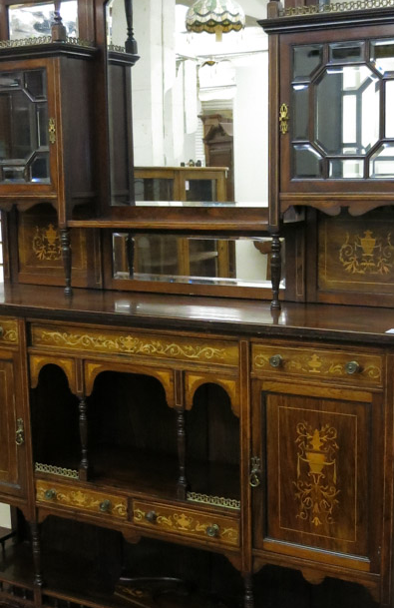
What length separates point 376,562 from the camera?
263 cm

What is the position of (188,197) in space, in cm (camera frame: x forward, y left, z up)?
(327, 4, 42)

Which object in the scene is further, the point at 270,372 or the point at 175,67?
the point at 175,67

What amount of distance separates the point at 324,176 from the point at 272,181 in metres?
0.18

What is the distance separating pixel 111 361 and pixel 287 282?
2.36 ft

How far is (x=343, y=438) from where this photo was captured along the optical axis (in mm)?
2616

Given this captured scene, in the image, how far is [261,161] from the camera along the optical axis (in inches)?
120

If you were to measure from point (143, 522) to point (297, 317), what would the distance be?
37.9 inches

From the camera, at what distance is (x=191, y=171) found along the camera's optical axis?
10.6 feet

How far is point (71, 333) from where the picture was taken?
10.3 ft

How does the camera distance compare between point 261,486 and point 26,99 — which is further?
point 26,99

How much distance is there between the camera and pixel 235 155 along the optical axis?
3113 millimetres

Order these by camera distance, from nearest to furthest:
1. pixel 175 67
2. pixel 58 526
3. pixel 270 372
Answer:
pixel 270 372 < pixel 175 67 < pixel 58 526

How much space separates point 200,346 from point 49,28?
1.71 meters

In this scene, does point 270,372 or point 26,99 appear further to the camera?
point 26,99

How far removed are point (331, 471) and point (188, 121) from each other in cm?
143

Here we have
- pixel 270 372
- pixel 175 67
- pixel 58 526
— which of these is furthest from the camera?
pixel 58 526

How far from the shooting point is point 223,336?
2761 mm

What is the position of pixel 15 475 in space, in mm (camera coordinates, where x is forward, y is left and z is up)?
(3404, 728, -686)

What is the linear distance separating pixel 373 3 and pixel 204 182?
0.96 m

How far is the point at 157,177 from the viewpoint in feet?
10.9

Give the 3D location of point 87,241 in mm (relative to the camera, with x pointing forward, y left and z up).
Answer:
(3570, 471, 271)

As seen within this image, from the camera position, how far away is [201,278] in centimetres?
327
